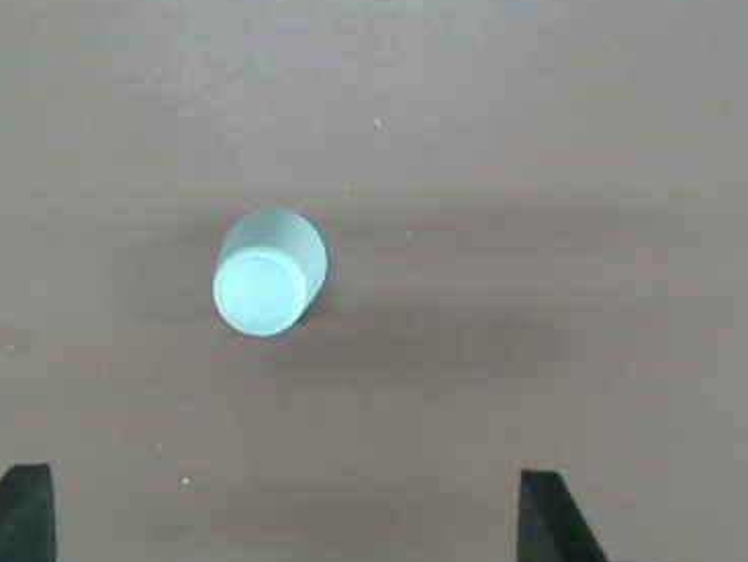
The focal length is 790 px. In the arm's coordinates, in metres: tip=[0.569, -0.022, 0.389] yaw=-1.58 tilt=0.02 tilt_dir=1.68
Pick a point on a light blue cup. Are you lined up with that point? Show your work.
Light blue cup: pixel (270, 270)
Going straight down, the gripper lands at: (337, 220)
Offset right in the image ≈ -0.038 m
Offset up in the image ≈ -0.016 m
Image right, in the arm's axes = (cos(yaw), sin(yaw)) = (cos(-1.58), sin(-1.58)) = (-0.009, -1.000)
Image up, in the arm's axes = (-sin(yaw), cos(yaw)) = (1.000, -0.009)
Move = offset right · image right + offset up · image up = -0.038 · (-0.009, -1.000) + (-0.016) · (1.000, -0.009) = (-0.016, 0.038) m
New position = tip + move = (0.569, -0.022) + (-0.016, 0.038) = (0.553, 0.016) m
Distance to move = √((-0.016)² + 0.038²) = 0.041 m
Lined up (within 0.02 m)? 0.041 ≥ 0.02, so no
